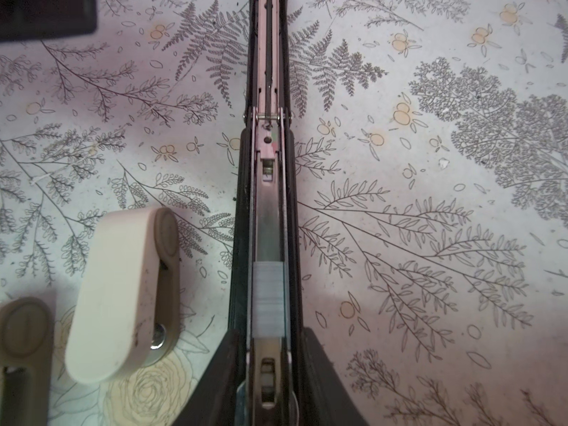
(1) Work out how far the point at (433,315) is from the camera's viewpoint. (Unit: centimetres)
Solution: about 12.6 cm
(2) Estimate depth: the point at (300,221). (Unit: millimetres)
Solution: about 135 mm
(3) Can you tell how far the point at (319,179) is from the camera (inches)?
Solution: about 5.6 in
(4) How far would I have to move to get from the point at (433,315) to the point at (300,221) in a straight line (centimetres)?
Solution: about 7.9 cm
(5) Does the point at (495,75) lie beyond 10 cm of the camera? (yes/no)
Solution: yes
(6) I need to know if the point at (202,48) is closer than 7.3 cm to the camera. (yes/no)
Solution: no
